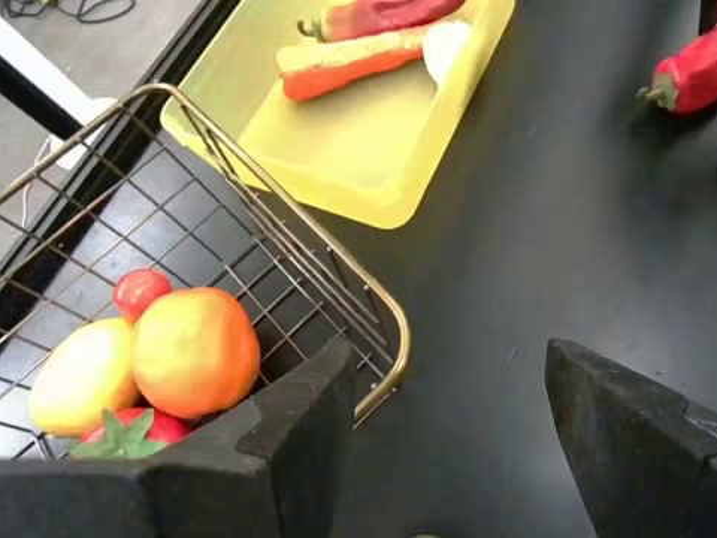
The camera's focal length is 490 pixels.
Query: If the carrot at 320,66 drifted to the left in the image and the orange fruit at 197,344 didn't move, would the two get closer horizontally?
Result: Yes
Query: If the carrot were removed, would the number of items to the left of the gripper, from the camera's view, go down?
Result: Yes
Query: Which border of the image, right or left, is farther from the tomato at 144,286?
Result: Right
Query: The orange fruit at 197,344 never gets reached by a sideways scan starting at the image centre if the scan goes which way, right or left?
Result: Right
